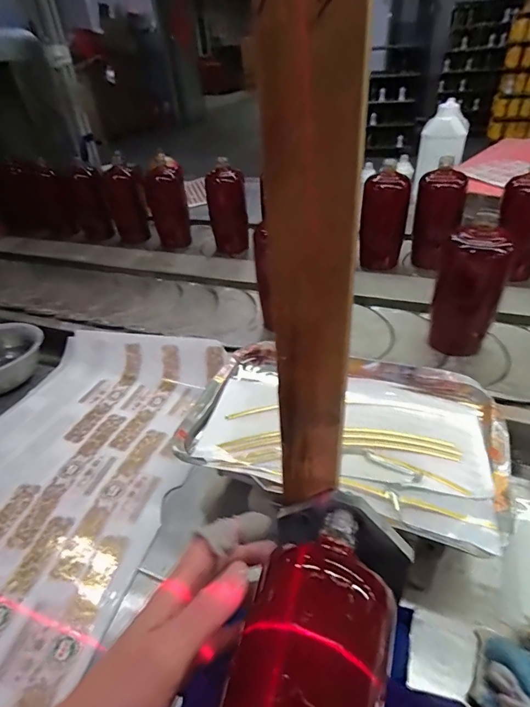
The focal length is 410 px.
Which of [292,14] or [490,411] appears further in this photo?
[490,411]

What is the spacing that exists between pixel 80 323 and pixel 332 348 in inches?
23.49

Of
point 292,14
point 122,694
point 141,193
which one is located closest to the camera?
point 292,14

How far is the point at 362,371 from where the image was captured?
0.47 metres

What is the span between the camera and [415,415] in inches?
16.82

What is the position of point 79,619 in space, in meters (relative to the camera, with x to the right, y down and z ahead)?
(-0.155, 0.222, 0.339)

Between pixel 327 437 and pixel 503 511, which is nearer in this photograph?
pixel 327 437

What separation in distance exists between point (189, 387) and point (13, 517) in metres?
0.25

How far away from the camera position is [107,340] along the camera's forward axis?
0.64 metres

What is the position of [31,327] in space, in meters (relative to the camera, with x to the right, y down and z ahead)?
(-0.372, -0.041, 0.647)

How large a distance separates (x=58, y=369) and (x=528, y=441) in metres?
0.65

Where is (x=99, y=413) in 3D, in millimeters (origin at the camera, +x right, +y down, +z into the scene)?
(-222, 81, 545)

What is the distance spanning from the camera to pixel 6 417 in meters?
0.55

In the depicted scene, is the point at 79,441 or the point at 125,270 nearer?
the point at 79,441

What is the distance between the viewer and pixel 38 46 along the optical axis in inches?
40.65

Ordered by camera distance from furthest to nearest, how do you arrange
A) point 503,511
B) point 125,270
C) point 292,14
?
point 125,270 → point 503,511 → point 292,14

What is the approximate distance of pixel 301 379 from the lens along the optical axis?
236mm

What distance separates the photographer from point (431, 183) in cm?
71.1

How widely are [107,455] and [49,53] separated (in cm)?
106.1

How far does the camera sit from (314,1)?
139 millimetres

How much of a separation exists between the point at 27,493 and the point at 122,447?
10.8 centimetres

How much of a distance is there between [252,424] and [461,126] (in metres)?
0.95

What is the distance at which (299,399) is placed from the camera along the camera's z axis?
244mm
